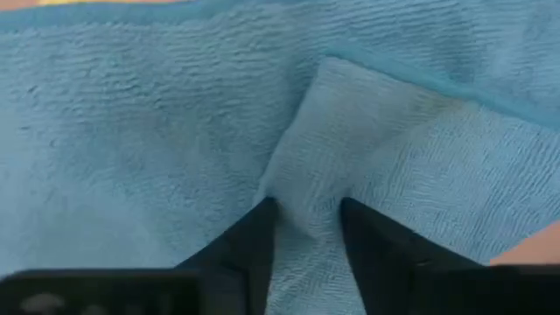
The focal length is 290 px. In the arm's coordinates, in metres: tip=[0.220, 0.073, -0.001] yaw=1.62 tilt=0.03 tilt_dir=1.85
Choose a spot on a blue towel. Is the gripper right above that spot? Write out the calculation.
Blue towel: pixel (306, 166)
Going straight down, the gripper lands at: (307, 206)
Error right in the image: about 0.000 m
Error up in the image: about 0.016 m
Image right, in the arm's axes = (cos(yaw), sin(yaw)) = (cos(1.62), sin(1.62)) = (-0.049, 0.999)
Image up, in the arm's axes = (-sin(yaw), cos(yaw)) = (-0.999, -0.049)
Move = error right * image right + error up * image up = 0.000 * (-0.049, 0.999) + 0.016 * (-0.999, -0.049) = (-0.016, -0.001) m
Target = tip + move = (0.220, 0.073) + (-0.016, -0.001) = (0.204, 0.072) m
Distance to move = sqrt((-0.016)^2 + (-0.001)^2) = 0.016 m
Lined up (within 0.02 m)? 0.016 < 0.02, so yes
